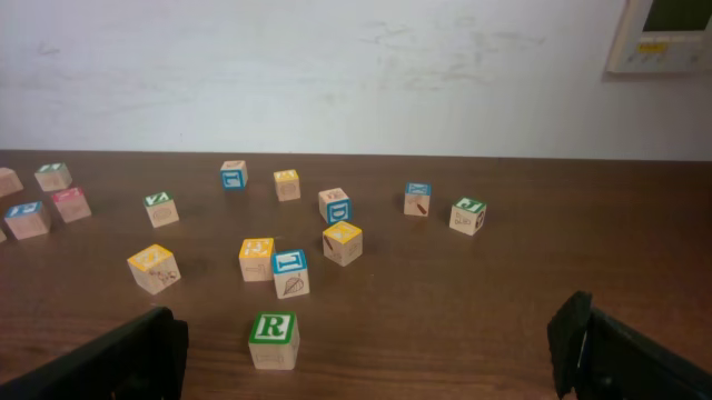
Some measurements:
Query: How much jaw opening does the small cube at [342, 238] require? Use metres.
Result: about 0.039 metres
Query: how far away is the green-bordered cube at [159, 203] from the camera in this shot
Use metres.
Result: about 0.435 metres
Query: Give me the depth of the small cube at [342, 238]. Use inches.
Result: about 14.3 inches
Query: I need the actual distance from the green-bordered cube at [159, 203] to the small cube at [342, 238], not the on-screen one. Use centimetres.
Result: about 23.6 centimetres
